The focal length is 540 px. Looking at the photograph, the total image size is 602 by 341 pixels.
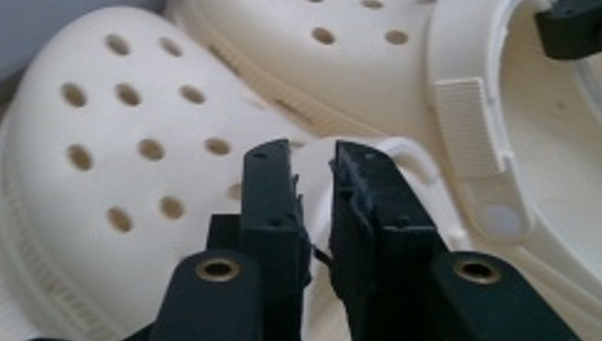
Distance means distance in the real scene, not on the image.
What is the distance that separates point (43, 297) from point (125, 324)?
3.9 cm

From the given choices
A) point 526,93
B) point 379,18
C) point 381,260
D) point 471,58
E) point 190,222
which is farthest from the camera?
point 526,93

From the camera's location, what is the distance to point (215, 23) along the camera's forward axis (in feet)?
0.71

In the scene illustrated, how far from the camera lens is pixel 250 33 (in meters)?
0.21

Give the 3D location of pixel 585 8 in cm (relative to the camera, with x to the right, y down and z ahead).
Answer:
(10.2, -5.8, 20.4)

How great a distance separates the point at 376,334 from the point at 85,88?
0.13 metres

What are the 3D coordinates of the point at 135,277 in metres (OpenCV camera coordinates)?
(-0.047, 0.030, 0.150)

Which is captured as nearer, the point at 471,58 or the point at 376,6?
the point at 471,58

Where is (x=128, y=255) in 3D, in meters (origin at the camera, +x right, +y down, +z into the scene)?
(-0.050, 0.024, 0.152)

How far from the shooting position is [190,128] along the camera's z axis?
171 millimetres

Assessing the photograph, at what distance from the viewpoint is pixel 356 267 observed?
86 millimetres

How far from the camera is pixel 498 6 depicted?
18.6cm

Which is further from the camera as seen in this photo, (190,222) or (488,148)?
(488,148)

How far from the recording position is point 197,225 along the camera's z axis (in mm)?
152

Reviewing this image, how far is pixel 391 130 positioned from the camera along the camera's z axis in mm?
204

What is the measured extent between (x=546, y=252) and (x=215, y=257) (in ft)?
0.51

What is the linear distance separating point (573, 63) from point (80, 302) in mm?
208

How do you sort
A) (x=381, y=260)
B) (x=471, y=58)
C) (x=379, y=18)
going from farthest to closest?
(x=379, y=18) → (x=471, y=58) → (x=381, y=260)

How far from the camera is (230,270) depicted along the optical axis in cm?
7.2

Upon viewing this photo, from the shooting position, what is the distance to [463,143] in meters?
0.19

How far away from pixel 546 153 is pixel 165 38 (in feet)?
0.55

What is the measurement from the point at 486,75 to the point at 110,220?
127mm

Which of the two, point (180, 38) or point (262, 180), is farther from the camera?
point (180, 38)
